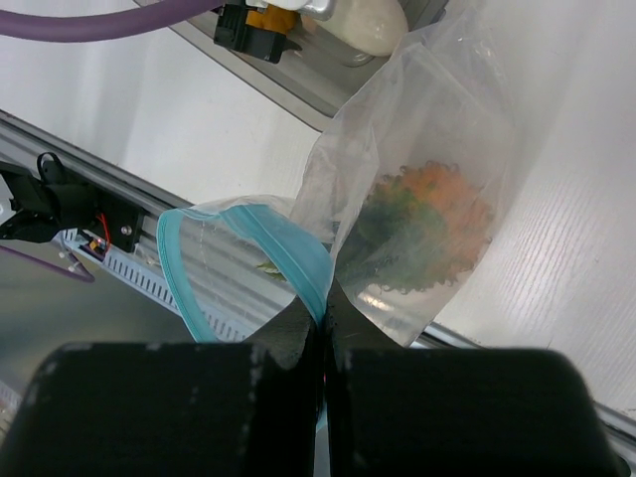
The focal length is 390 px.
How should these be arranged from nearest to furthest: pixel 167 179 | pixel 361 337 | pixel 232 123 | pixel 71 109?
pixel 361 337
pixel 232 123
pixel 167 179
pixel 71 109

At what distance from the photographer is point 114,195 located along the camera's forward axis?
0.543 meters

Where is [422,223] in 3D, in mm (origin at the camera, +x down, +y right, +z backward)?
(-2, 109, -376)

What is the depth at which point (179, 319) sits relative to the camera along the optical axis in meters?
0.544

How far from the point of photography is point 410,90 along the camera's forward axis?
15.11 inches

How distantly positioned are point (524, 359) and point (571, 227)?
0.385m

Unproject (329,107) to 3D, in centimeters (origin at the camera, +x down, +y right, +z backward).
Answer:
(-12.5, 2.0, -41.4)

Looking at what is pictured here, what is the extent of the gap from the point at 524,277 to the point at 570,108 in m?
0.158

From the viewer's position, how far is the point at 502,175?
36.7 centimetres

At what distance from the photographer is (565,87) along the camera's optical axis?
0.335 metres

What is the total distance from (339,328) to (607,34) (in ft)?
1.259

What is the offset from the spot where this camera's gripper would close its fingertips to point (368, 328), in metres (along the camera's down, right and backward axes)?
(0.007, 0.014, 0.061)

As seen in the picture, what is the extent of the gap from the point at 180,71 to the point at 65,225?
25.6 centimetres

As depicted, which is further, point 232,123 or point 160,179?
point 160,179

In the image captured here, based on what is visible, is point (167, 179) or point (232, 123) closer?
point (232, 123)

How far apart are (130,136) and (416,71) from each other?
386mm

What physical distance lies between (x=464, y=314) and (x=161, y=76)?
1.524ft

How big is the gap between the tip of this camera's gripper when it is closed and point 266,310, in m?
0.351

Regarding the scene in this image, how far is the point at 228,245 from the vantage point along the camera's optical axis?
494mm

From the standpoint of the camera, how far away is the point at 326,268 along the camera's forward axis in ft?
0.410

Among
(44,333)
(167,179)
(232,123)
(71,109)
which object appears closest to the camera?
(232,123)

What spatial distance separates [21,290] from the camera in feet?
2.221

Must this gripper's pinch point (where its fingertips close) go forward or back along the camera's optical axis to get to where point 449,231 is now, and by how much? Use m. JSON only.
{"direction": "forward", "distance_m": 0.237}

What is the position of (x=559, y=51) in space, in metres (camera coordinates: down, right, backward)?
(-0.151, 0.220, -0.334)

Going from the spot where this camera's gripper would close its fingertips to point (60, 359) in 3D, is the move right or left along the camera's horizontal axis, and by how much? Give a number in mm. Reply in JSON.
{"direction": "left", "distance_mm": 21}

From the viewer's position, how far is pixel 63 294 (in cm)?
63.5
